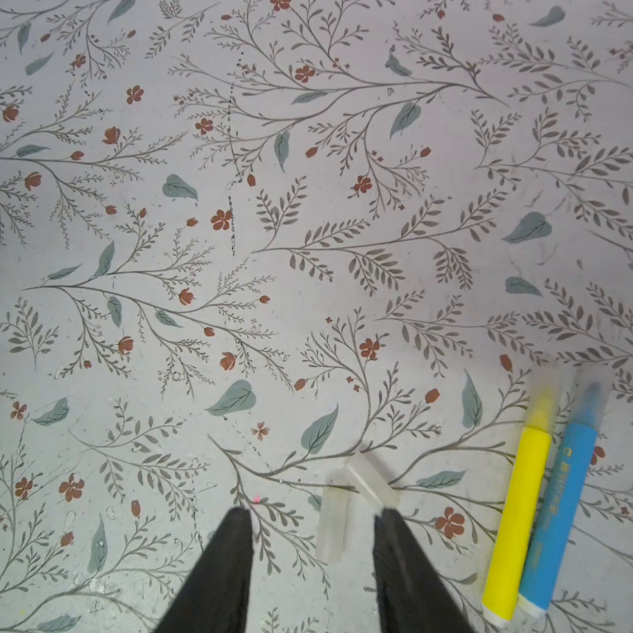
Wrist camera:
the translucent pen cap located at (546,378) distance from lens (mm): 229
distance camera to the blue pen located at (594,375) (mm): 221
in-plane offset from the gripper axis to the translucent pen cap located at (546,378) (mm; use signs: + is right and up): (141, -44)
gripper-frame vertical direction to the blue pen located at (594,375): down
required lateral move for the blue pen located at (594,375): right
